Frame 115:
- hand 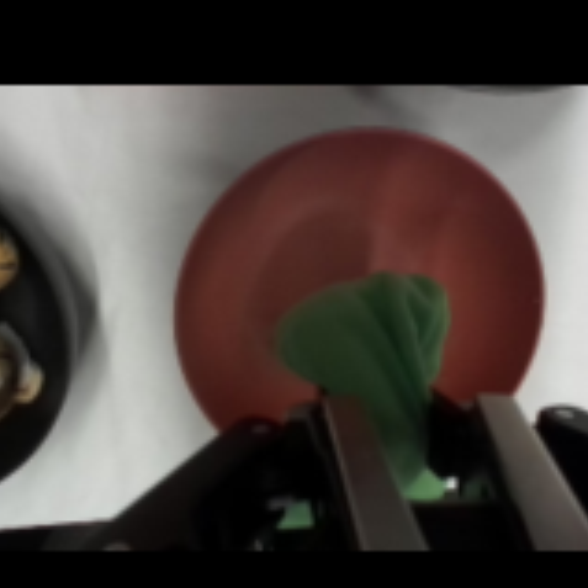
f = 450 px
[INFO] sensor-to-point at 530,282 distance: 21.8 cm
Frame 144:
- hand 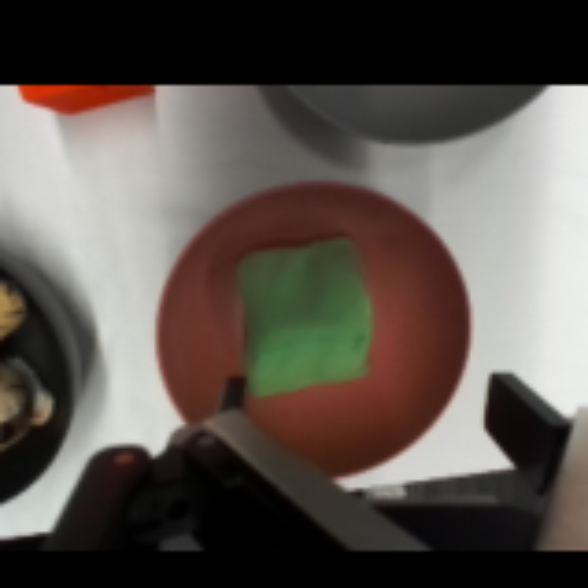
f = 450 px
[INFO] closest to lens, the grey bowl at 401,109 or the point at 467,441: the grey bowl at 401,109
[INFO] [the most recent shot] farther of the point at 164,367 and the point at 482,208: the point at 482,208
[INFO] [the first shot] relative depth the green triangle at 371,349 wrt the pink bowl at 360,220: -12.1 cm
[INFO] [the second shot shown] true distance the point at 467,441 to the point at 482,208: 17.3 cm
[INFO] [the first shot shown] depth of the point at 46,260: 19.6 cm
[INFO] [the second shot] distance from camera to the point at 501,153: 29.3 cm
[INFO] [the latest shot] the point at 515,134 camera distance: 29.1 cm
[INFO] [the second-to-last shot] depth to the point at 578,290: 28.3 cm
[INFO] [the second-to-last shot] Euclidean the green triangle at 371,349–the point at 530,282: 12.1 cm
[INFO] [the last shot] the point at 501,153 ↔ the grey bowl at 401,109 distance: 7.8 cm
